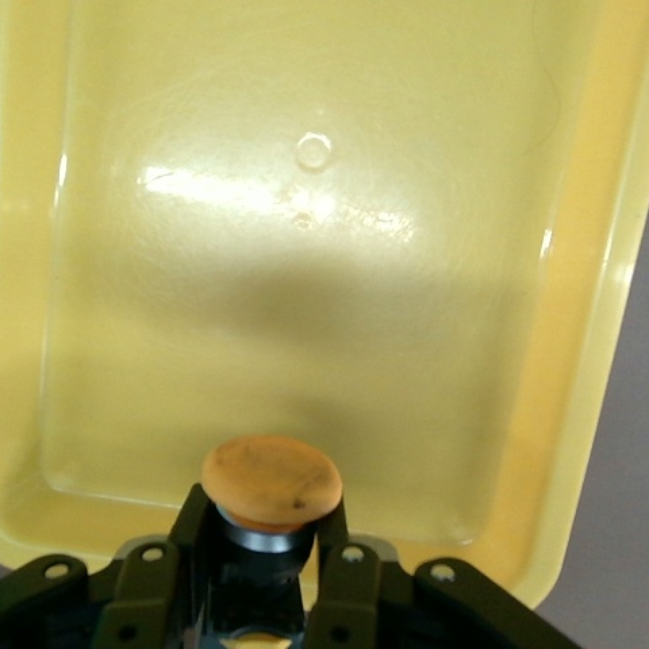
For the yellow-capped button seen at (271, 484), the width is 4 cm.
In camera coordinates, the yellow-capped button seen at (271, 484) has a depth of 14 cm.
